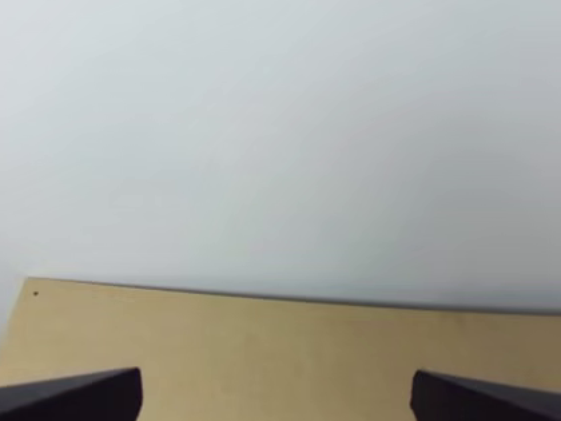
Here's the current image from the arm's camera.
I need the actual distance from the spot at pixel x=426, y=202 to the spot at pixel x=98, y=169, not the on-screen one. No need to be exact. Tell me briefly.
roughly 385mm
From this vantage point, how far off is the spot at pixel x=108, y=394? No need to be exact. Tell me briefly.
Roughly 83mm.
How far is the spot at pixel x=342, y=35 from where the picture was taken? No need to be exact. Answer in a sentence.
Its depth is about 417mm.
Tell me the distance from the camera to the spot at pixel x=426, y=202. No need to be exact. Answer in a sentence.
It's roughly 546mm from the lens.
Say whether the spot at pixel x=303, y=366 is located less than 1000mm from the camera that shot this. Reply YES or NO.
YES.
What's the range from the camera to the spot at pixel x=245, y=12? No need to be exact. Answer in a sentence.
The camera is 397mm from the spot at pixel x=245, y=12.
